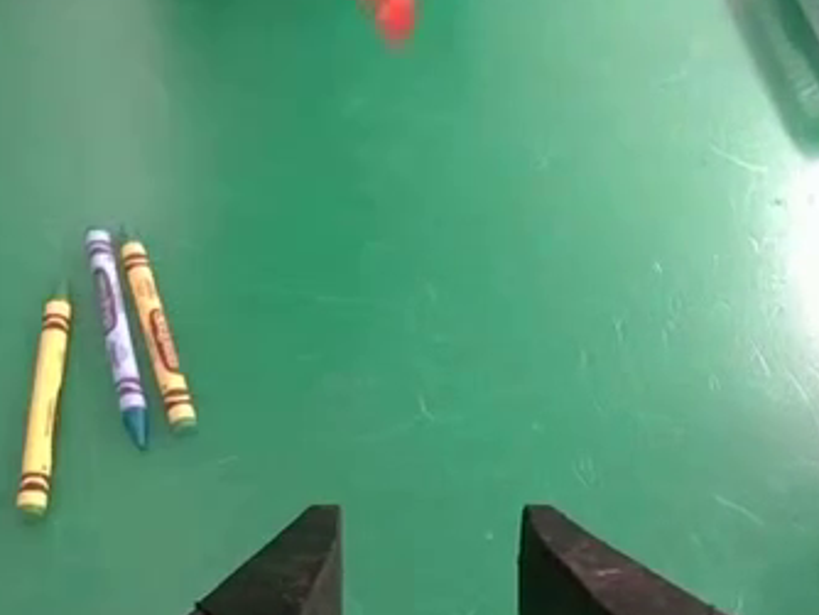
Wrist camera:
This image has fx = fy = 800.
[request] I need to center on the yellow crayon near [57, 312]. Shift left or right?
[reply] left
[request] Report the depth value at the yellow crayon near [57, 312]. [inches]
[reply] 10.9in
